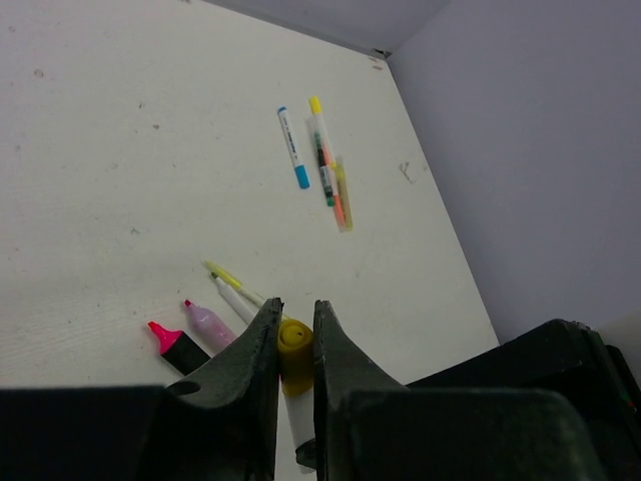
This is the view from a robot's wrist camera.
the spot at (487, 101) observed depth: 74.0 centimeters
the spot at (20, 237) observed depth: 30.6 centimeters
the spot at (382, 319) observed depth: 53.9 centimeters
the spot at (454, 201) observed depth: 80.7 centimeters
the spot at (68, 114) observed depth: 36.2 centimeters
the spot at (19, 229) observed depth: 30.7 centimeters
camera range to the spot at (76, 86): 37.6 centimeters
